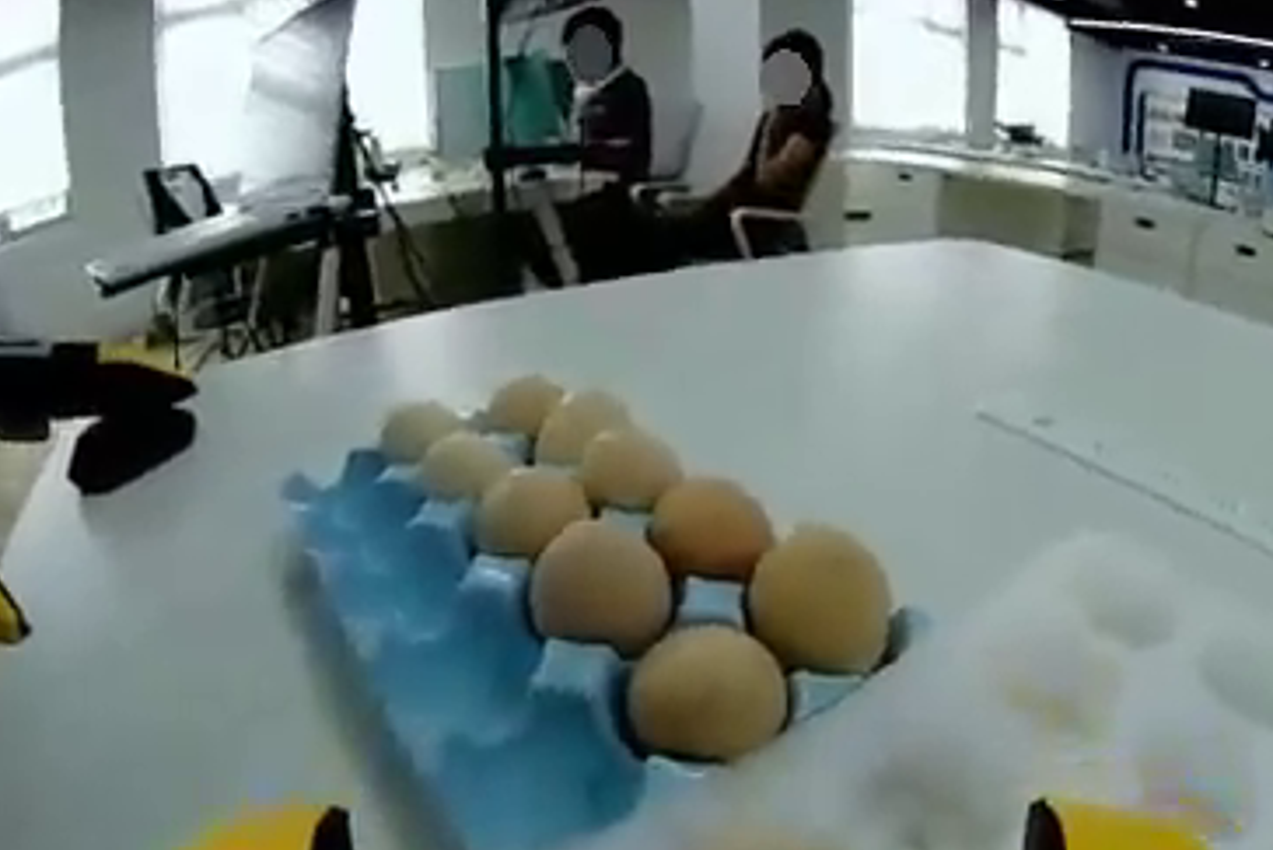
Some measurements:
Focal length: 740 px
Is the tan egg @ x=599, y=589 small enough across to fit a 20 mm opening? Reply YES or NO.

NO.

Do you know how wide the brown egg @ x=711, y=701 is in millimeters? A rough figure will do.

Roughly 40 mm.

Which is the far one, the brown egg @ x=711, y=701 or the tan egg @ x=599, y=589?

The tan egg is more distant.

